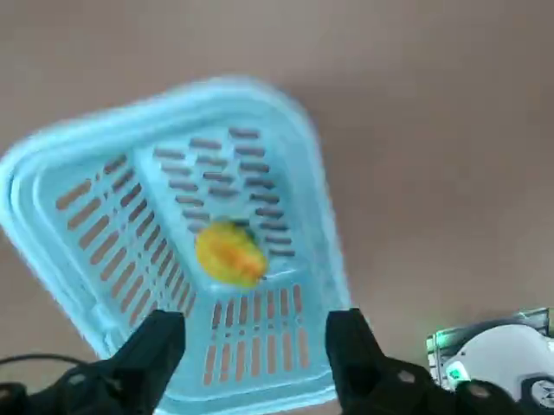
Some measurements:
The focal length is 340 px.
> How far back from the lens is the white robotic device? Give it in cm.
49.9 cm
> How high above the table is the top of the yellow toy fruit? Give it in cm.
5.8 cm
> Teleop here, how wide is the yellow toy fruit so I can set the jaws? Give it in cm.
9.5 cm
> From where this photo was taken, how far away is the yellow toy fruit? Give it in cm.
41.0 cm
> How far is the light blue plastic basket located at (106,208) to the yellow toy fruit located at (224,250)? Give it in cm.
14.2 cm
